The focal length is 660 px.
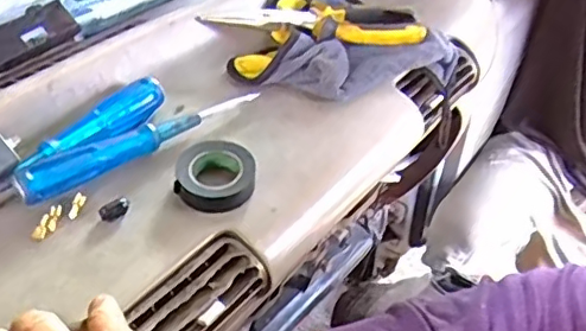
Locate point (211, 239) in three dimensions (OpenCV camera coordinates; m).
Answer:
(-0.055, 0.050, 0.448)

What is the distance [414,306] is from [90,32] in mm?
416

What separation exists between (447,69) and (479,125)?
484 millimetres

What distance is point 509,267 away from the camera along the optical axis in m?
1.253

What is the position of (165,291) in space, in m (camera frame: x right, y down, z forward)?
(-0.082, 0.081, 0.423)

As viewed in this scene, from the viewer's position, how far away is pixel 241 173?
0.465m

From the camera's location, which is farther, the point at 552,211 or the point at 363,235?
the point at 552,211

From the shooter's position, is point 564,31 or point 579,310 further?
point 564,31

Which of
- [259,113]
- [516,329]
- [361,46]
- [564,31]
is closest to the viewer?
[516,329]

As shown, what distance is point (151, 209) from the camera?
1.482ft

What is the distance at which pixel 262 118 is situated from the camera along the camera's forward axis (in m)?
0.516

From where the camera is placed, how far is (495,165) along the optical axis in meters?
1.136

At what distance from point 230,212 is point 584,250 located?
3.510 feet

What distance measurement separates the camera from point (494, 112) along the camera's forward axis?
104.7 cm

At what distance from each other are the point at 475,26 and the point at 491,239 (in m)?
0.628

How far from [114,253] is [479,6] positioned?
442 millimetres

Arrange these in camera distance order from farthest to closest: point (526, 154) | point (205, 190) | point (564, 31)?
point (526, 154)
point (564, 31)
point (205, 190)

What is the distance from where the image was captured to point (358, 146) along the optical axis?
1.709 ft

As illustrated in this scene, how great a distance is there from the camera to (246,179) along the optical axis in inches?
18.41

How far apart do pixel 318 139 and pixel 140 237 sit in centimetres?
15.9

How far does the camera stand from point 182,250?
0.437 meters

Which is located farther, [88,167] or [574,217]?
[574,217]

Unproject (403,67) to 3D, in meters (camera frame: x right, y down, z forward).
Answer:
(0.095, -0.084, 0.569)
